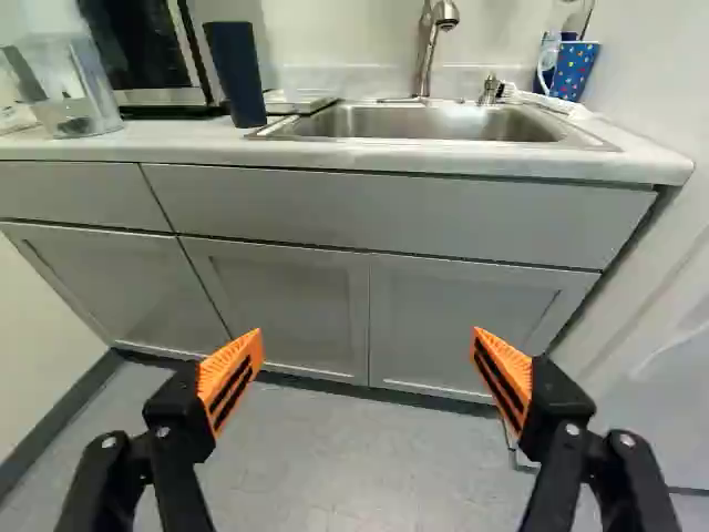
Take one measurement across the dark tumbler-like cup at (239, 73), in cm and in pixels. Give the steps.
True size ~ 7.8 cm
Edges: (218, 77), (259, 70)
Size in the image = sqrt((259 - 218)**2 + (77 - 70)**2) = 42 px
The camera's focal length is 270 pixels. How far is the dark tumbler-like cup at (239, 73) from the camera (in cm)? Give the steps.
Depth = focal length * true size / size in the image = 270 * 7.8 / 42 = 50.1 cm
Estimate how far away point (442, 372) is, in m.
0.797
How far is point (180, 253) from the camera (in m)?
0.660
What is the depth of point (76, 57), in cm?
46.8
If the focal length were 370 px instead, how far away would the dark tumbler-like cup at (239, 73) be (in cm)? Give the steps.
Depth = focal length * true size / size in the image = 370 * 7.8 / 42 = 68.7 cm
